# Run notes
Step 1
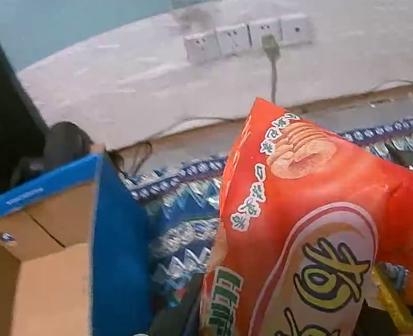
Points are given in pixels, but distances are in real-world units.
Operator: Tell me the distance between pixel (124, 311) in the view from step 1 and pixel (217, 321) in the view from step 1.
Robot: 168 mm
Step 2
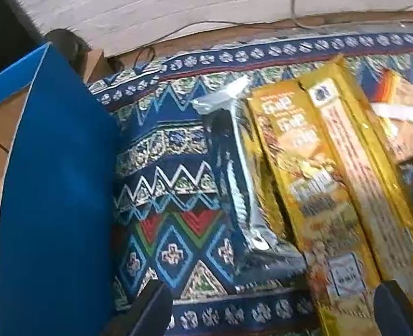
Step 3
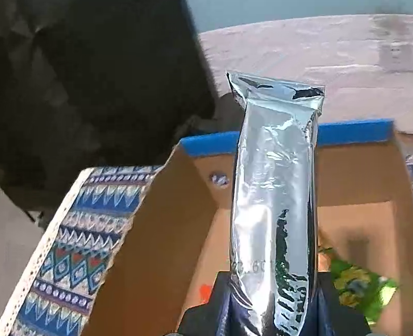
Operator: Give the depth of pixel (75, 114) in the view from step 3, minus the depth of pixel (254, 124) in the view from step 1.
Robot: 463 mm
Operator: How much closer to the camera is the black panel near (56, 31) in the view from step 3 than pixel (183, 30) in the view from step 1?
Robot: 318 mm
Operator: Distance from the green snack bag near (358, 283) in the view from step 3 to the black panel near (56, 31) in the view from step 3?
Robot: 584 mm
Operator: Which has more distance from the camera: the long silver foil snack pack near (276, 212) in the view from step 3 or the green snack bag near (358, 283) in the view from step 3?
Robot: the green snack bag
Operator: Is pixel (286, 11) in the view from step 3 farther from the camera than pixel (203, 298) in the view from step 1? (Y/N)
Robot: Y
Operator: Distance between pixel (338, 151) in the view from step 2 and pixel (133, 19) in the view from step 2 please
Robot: 821 mm
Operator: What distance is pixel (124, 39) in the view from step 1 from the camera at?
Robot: 804 mm
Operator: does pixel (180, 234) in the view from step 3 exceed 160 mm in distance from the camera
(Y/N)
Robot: Y
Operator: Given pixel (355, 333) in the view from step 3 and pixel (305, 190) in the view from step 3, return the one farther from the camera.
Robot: pixel (305, 190) in the view from step 3
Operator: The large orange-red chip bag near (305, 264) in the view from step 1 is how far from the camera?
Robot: 78 mm
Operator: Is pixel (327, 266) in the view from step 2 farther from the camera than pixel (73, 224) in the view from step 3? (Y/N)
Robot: N
